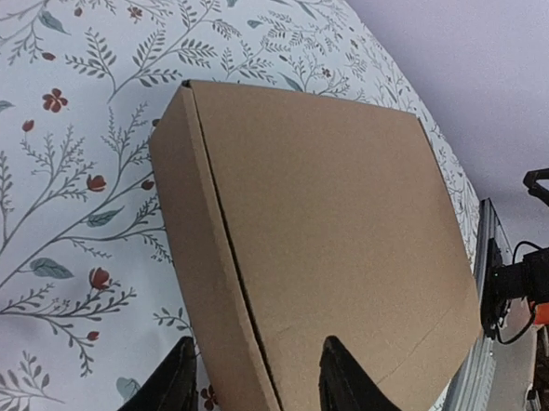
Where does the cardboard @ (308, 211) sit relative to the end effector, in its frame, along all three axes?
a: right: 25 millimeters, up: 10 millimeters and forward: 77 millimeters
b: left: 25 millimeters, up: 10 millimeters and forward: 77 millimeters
a: right: 25 millimeters, up: 10 millimeters and forward: 77 millimeters
